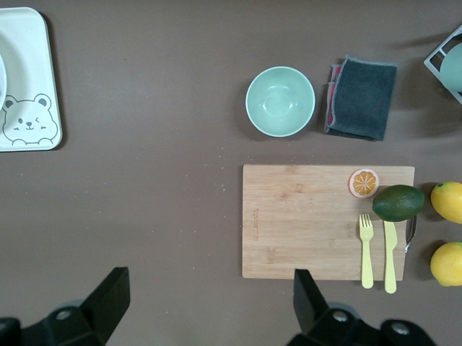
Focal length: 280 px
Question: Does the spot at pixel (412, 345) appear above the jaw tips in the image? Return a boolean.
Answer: False.

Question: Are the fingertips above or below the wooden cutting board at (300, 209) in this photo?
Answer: Below.

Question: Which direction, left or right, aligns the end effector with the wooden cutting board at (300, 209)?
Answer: Right.

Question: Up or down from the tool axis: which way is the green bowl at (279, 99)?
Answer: Up.

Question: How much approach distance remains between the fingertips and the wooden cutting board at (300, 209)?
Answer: 38.5 centimetres.

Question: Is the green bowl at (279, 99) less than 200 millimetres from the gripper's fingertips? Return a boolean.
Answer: False

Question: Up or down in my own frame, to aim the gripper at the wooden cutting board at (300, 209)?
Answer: Down.

